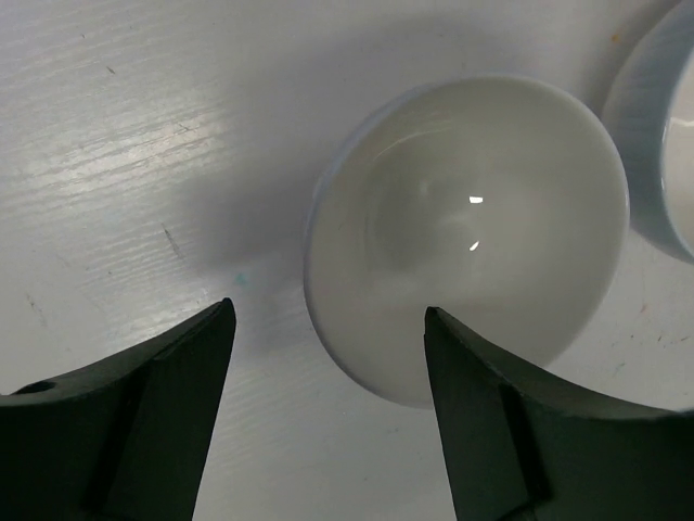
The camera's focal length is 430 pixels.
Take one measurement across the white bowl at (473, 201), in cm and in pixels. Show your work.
Physical span: about 11.6 cm
Edge pixels: (305, 291), (624, 173)
Span in pixels = sqrt((624 - 305)^2 + (291 - 173)^2) = 340 px
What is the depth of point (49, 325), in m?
0.178
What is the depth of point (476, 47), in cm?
18.0
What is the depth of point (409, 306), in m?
0.195
